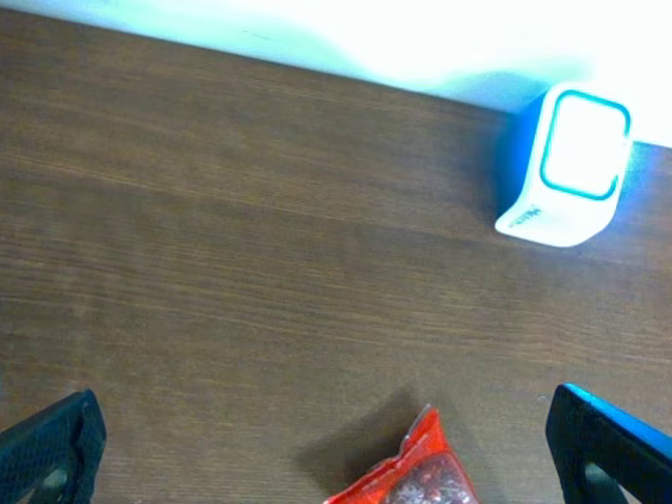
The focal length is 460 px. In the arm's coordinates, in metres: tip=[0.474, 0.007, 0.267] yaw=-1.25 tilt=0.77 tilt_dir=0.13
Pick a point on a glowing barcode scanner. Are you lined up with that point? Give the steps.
Glowing barcode scanner: pixel (571, 142)
Where the gripper would land if lowered straight down: (260, 398)
Offset right in the picture ≈ 0.246 m
Offset up in the picture ≈ 0.210 m
Picture right, in the arm's axes = (cos(yaw), sin(yaw)) = (cos(-1.25), sin(-1.25)) = (0.315, -0.949)
Picture up, in the arm's axes = (-sin(yaw), cos(yaw)) = (0.949, 0.315)
Move = offset right * picture right + offset up * picture up = 0.246 * (0.315, -0.949) + 0.210 * (0.949, 0.315) = (0.277, -0.167) m
Goal = tip + move = (0.474, 0.007) + (0.277, -0.167) = (0.751, -0.160) m
Distance to move = sqrt(0.277^2 + (-0.167)^2) = 0.323 m
Lined up (within 0.02 m)? 0.323 >= 0.02, so no
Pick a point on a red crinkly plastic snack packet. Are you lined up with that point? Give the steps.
Red crinkly plastic snack packet: pixel (416, 478)
Where the gripper would land if lowered straight down: (260, 398)
Offset right in the picture ≈ 0.114 m
Offset up in the picture ≈ -0.055 m
Picture right, in the arm's axes = (cos(yaw), sin(yaw)) = (cos(-1.25), sin(-1.25)) = (0.315, -0.949)
Picture up, in the arm's axes = (-sin(yaw), cos(yaw)) = (0.949, 0.315)
Move = offset right * picture right + offset up * picture up = 0.114 * (0.315, -0.949) + (-0.055) * (0.949, 0.315) = (-0.016, -0.126) m
Goal = tip + move = (0.474, 0.007) + (-0.016, -0.126) = (0.458, -0.119) m
Distance to move = sqrt((-0.016)^2 + (-0.126)^2) = 0.127 m
Lined up (within 0.02 m)? 0.127 >= 0.02, so no
